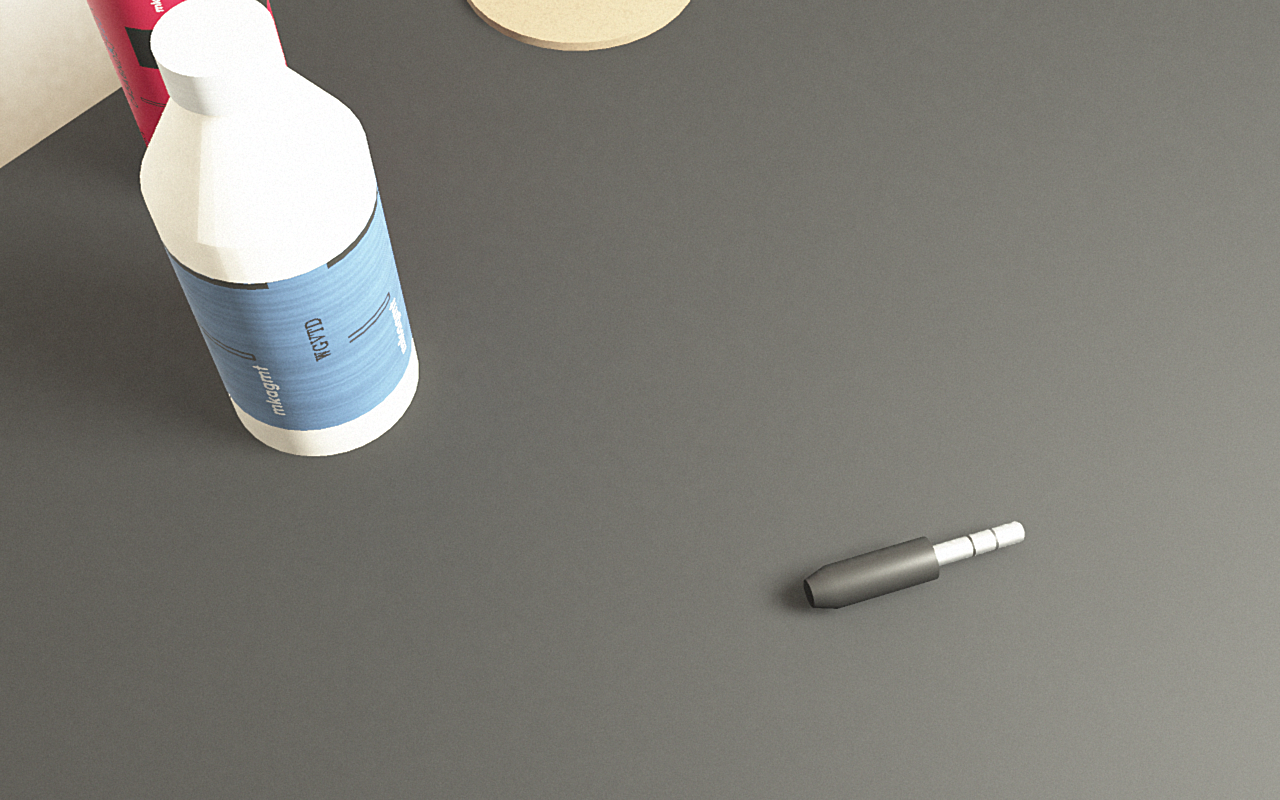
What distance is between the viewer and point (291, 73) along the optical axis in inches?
14.83

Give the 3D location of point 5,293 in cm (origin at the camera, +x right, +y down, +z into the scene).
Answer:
(-22.0, -3.7, 49.7)

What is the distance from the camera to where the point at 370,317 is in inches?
16.59

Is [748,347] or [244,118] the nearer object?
[244,118]

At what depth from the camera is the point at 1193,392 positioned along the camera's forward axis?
18.52 inches

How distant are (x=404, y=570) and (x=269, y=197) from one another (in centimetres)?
12.5

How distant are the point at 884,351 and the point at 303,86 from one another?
0.688ft

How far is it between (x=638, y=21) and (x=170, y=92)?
25.0 centimetres

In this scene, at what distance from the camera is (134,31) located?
0.449m

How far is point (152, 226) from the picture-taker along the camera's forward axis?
0.514 meters

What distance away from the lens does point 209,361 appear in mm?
480

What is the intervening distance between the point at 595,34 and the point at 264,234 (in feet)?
0.749

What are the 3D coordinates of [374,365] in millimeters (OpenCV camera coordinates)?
(-81, -10, 437)

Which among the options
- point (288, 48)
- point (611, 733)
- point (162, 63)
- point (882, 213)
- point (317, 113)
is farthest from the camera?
point (288, 48)

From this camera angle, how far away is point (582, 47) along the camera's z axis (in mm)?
562

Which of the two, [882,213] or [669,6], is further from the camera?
[669,6]

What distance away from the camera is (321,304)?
40.1cm
